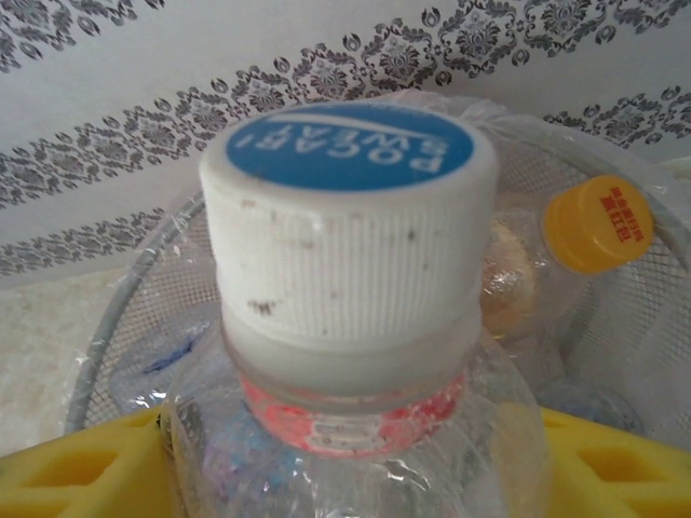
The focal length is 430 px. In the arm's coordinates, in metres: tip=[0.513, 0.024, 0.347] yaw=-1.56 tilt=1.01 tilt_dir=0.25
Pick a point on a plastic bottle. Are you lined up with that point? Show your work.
Plastic bottle: at (346, 247)
Spot straight below the gripper: (348, 423)
Gap right in the image ≈ 0.018 m
Gap up in the image ≈ 0.013 m
Image right, in the arm's axes = (cos(yaw), sin(yaw)) = (cos(-1.56), sin(-1.56)) = (0.011, -1.000)
Image up, in the arm's axes = (-sin(yaw), cos(yaw)) = (1.000, 0.011)
Move = gap right × image right + gap up × image up = 0.018 × (0.011, -1.000) + 0.013 × (1.000, 0.011) = (0.013, -0.018) m
New position = tip + move = (0.513, 0.024) + (0.013, -0.018) = (0.526, 0.006) m
Distance to move = √(0.013² + (-0.018)²) = 0.022 m
Lined up (within 0.02 m)? 0.022 ≥ 0.02, so no
